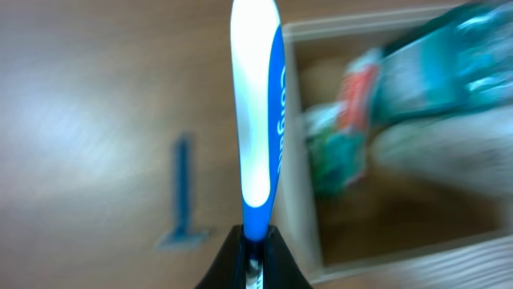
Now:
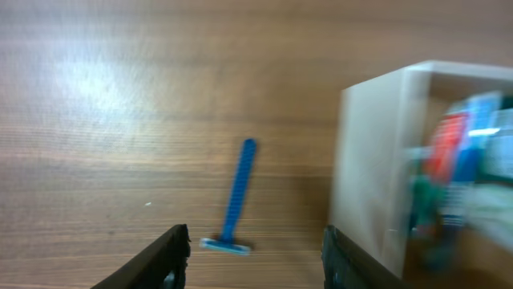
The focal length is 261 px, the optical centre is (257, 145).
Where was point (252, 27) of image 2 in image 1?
[161, 32]
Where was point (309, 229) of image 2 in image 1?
hidden
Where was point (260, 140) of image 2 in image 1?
[194, 131]
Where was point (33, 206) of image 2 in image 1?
out of view
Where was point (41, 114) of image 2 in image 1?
out of view
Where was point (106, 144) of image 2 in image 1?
[53, 169]
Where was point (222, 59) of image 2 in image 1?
[141, 67]
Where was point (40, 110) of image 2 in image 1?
out of view
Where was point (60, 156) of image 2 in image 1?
[12, 191]
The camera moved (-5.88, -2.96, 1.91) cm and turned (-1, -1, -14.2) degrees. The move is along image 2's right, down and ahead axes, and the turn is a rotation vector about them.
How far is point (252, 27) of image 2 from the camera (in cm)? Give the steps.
Same point in image 1: (161, 32)
Lens distortion: small
Without the rotation = (161, 32) rotated by (1, 1, 14.2) degrees = (197, 8)
Parallax in x = 197 − 252 = -55 px
Pixels from centre = 197 − 257 = -60 px
Depth = (focal length × move right − pixels from centre × move ahead) / parallax = (261 × (-5.88) − (-60) × 1.91) / (-55) = (-1534.68 − (-114.6)) / (-55) = -1420.08 / (-55) = 25.8 cm
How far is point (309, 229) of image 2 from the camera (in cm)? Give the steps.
Same point in image 1: hidden, so can't triangulate
Depth by eye ≈ 27.0 cm
